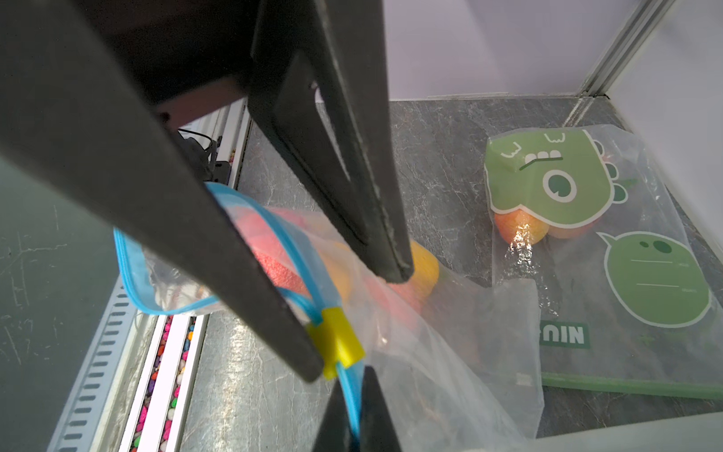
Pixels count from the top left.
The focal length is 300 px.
Q: Determine whether the spot at [625, 438] or the spot at [44, 366] is closer to the camera.
A: The spot at [625, 438]
Q: Order the spot at [537, 203] and the spot at [428, 193] by distance to the camera: which is closest?
A: The spot at [537, 203]
Q: I'm wondering how far the spot at [44, 366] is from the spot at [658, 389]. Give it in inches. Round it.
A: 28 in
Q: Compare the spot at [219, 417] with the spot at [454, 243]: which one is closer to the camera?
A: The spot at [219, 417]
Q: How far away from the viewer does the spot at [658, 389] sit? Give it in inches. Round it.
A: 14 in
